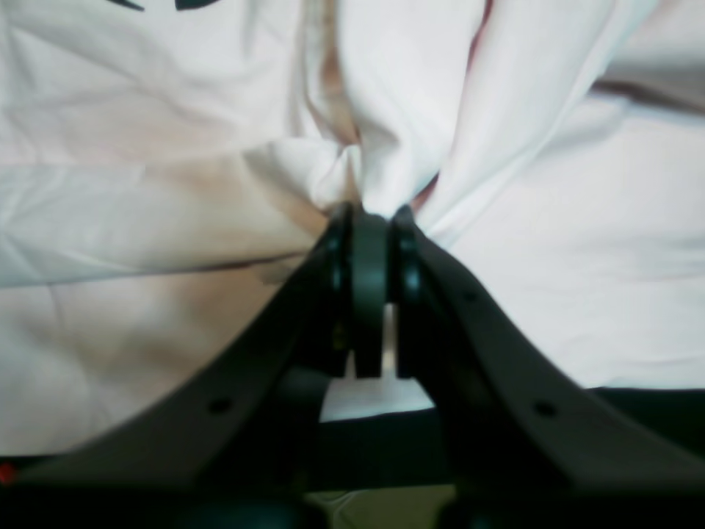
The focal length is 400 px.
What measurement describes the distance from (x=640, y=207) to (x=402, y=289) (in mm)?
134

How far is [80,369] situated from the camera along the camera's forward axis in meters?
0.199

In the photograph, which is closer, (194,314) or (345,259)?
(345,259)

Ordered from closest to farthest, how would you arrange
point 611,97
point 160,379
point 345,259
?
point 345,259 < point 611,97 < point 160,379

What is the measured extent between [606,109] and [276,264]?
144mm

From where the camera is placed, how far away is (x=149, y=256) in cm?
18.0

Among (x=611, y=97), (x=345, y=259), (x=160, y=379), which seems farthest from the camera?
(x=160, y=379)

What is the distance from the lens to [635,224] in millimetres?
162

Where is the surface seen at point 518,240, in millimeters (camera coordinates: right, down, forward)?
(71, -10, 167)

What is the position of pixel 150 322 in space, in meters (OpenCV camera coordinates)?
(-0.092, 0.026, 0.191)

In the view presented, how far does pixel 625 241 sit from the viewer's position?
16.4 cm

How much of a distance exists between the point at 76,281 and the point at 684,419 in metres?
0.298

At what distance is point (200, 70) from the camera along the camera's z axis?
15.8cm

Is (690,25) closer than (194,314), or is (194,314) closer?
(690,25)

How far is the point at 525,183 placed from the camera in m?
0.161

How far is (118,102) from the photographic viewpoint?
0.538 ft

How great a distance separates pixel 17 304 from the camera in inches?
7.55

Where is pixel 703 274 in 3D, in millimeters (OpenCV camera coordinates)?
(156, 4, 166)

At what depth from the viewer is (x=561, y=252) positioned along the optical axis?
168 millimetres

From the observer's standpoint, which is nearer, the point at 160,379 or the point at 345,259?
the point at 345,259

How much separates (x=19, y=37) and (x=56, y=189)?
57 millimetres

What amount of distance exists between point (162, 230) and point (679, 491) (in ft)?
0.595

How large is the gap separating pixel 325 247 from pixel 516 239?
105 millimetres
